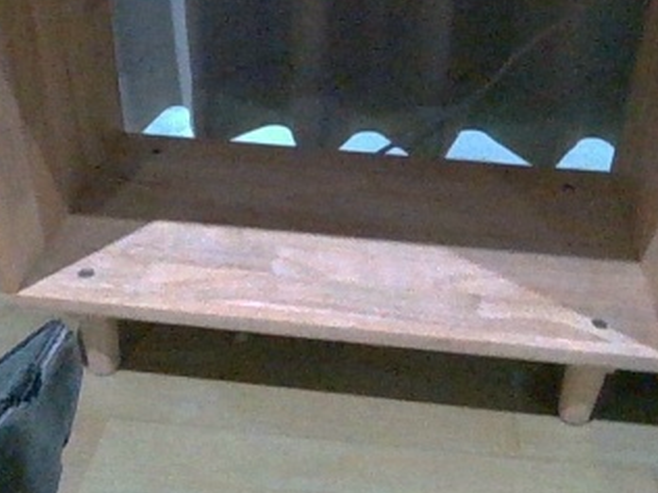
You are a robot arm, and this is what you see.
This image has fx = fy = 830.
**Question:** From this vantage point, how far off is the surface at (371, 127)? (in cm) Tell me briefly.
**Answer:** The surface at (371, 127) has a depth from the camera of 95.9 centimeters.

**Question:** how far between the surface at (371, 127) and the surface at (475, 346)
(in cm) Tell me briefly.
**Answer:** The distance from the surface at (371, 127) to the surface at (475, 346) is 34.9 centimeters.

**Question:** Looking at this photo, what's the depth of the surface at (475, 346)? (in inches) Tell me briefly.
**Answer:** The surface at (475, 346) appears at a camera distance of 27.5 inches.

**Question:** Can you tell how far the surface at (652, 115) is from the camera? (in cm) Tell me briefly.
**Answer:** Measured from the camera, the surface at (652, 115) is 74.4 centimeters away.

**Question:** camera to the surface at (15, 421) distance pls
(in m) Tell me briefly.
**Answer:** The z-distance from the camera to the surface at (15, 421) is 0.085 meters.

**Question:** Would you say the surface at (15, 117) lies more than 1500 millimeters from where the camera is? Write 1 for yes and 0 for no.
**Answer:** 0

